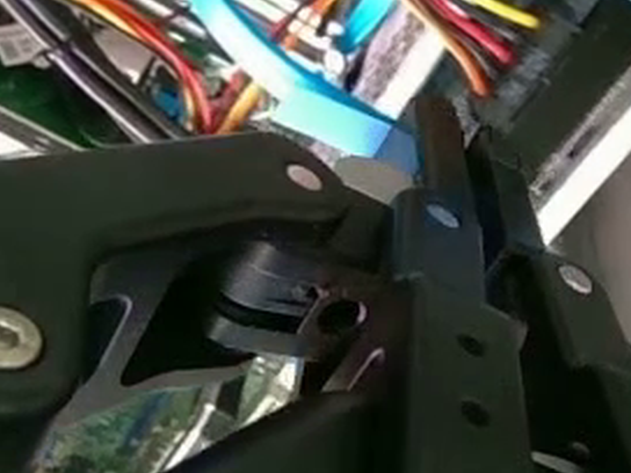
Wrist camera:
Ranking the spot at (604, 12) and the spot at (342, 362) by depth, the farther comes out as the spot at (604, 12).
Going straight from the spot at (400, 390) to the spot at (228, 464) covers 1.7 cm.
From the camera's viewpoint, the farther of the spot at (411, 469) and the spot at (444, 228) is the spot at (444, 228).
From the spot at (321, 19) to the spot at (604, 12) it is 11.3 cm.
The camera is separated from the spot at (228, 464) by 7.7 cm.
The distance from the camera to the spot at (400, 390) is 8.4 cm.
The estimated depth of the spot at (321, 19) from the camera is 25.5 cm.
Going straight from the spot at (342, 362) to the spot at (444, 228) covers 2.4 cm.
